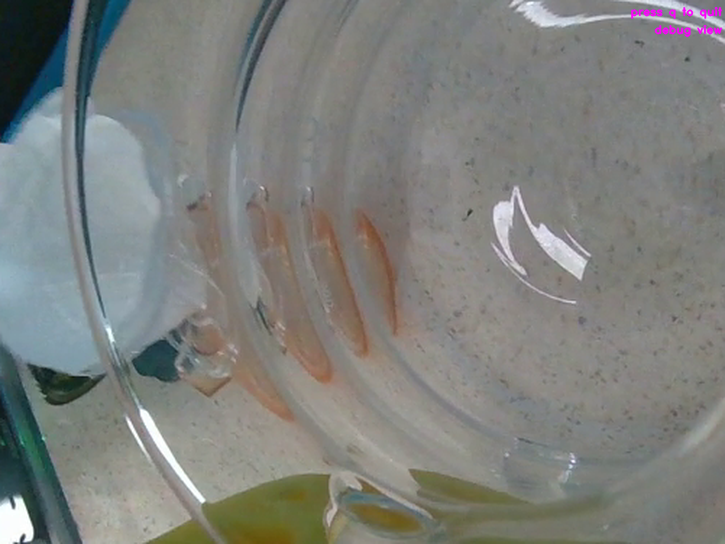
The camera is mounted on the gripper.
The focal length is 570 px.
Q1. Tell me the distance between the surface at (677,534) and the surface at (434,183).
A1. around 21.3 centimetres

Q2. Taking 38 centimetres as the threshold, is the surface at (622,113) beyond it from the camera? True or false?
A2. false

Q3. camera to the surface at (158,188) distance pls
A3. around 19.1 centimetres

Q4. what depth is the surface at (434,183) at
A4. around 33.2 centimetres

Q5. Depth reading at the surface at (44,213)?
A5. around 21.4 centimetres

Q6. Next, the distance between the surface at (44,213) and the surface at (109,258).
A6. around 4.5 centimetres

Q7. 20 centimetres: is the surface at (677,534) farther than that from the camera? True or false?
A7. true

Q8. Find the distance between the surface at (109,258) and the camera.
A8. around 19.1 centimetres

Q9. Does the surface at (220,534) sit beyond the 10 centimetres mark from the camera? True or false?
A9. false

